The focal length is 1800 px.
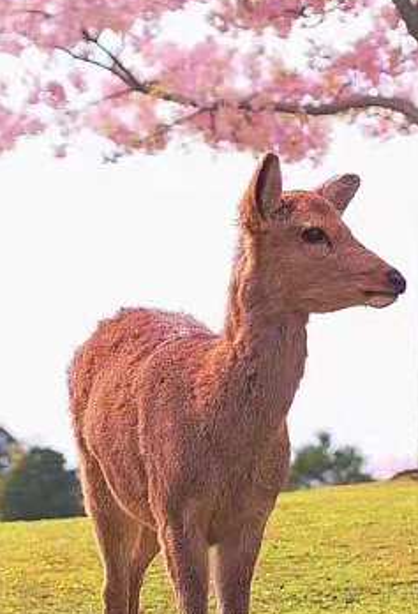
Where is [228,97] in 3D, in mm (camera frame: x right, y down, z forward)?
(230, -2517, 21630)

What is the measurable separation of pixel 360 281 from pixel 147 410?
121 centimetres

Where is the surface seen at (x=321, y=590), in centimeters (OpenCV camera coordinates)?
(84, 210, 1351)

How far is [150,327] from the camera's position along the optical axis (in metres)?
8.01

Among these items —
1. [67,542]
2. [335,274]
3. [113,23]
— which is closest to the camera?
[335,274]

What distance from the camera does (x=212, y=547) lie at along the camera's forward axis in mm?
7238

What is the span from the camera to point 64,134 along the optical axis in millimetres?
22081

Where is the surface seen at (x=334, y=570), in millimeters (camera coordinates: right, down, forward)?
(977, 2048, 14136)

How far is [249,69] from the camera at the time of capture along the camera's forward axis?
21.6 m

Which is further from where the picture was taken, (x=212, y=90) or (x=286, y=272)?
(x=212, y=90)

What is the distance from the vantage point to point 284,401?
7006 millimetres

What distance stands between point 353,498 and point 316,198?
11.4 m

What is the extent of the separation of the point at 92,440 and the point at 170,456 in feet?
2.77

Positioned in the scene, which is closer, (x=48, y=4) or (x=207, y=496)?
(x=207, y=496)

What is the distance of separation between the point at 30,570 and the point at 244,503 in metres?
8.20

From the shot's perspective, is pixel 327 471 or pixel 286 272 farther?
pixel 327 471

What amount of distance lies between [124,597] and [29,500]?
12.8 m

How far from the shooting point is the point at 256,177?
670 centimetres

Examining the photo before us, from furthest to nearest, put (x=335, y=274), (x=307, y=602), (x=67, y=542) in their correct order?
(x=67, y=542) > (x=307, y=602) > (x=335, y=274)

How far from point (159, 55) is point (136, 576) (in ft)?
47.0

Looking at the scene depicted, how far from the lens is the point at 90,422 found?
25.9ft

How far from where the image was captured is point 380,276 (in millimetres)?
6566

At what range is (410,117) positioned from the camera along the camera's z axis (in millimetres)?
21383
